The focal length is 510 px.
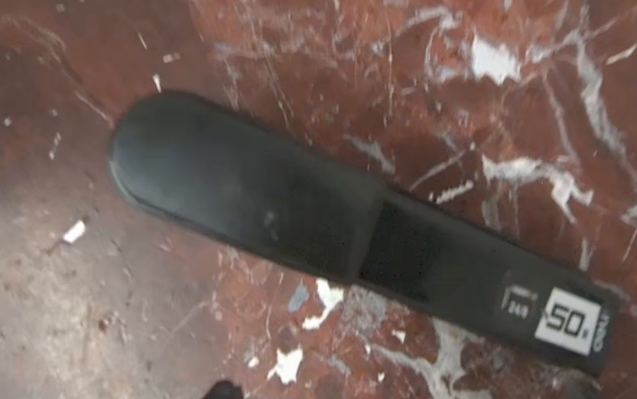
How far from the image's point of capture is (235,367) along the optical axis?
18.8 centimetres

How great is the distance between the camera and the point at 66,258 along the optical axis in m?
0.194

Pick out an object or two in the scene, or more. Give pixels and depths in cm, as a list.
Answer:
- black stapler (339, 226): 12.8 cm

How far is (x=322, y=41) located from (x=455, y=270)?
0.095 metres

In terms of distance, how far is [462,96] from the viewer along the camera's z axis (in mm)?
186

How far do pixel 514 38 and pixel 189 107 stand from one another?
0.420 feet

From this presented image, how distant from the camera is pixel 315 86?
19.0 centimetres

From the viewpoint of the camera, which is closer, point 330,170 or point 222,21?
point 330,170

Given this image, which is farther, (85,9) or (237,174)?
(85,9)

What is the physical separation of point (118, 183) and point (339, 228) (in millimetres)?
50

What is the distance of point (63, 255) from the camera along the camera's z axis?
0.194 meters

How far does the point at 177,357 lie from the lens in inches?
7.47

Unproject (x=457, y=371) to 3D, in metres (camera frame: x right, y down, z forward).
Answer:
(0.049, 0.054, 0.183)

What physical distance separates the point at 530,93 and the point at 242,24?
0.366 feet

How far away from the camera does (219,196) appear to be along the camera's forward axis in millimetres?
124

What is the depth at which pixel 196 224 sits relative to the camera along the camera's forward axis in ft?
0.408

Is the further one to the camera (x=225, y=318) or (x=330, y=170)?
(x=225, y=318)

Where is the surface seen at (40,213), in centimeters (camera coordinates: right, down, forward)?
(-9.2, 0.2, 19.5)
